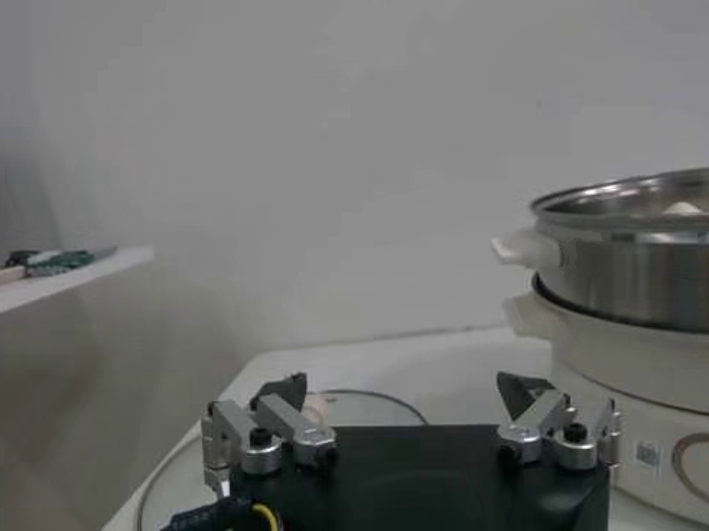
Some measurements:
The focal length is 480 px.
[request] Pixel column 582, row 271 — depth, in centimetres?
[reply] 32.5
[request] Pixel column 376, row 364 — depth, in centimetres?
[reply] 67.4
[request] Pixel column 624, row 290 — depth, in centimetres?
[reply] 29.6
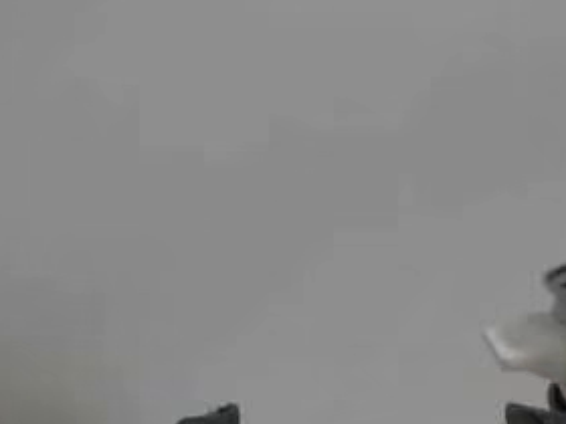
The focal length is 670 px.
[request] Pixel column 55, row 398 — depth, in centimetres?
[reply] 73.1
[request] Pixel column 27, row 338 — depth, in centimetres?
[reply] 73.3
[request] Pixel column 132, row 324 — depth, in centimetres?
[reply] 71.4
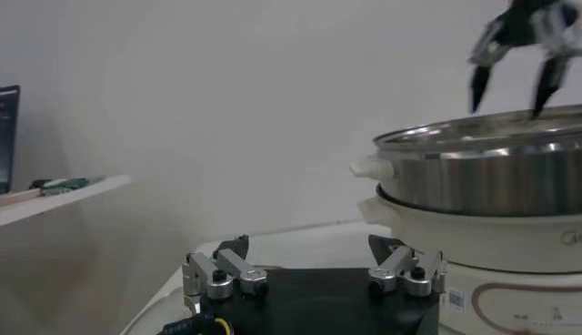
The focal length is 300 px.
[request] Pixel column 75, row 259 — depth, in centimetres?
[reply] 79.7
[request] Pixel column 552, row 83 — depth, in centimetres?
[reply] 30.4
[request] Pixel column 95, row 187 — depth, in centimetres?
[reply] 53.6
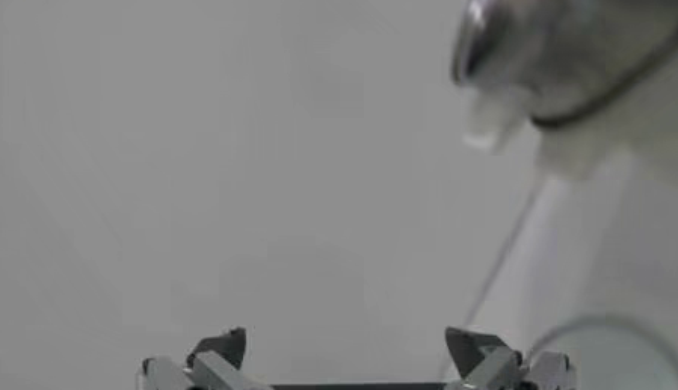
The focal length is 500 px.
[request] Pixel column 474, row 236 — depth, in centimetres?
[reply] 70.0
[request] Pixel column 583, row 118 — depth, in centimetres?
[reply] 31.1
[request] Pixel column 222, row 257 — depth, in centimetres?
[reply] 69.8
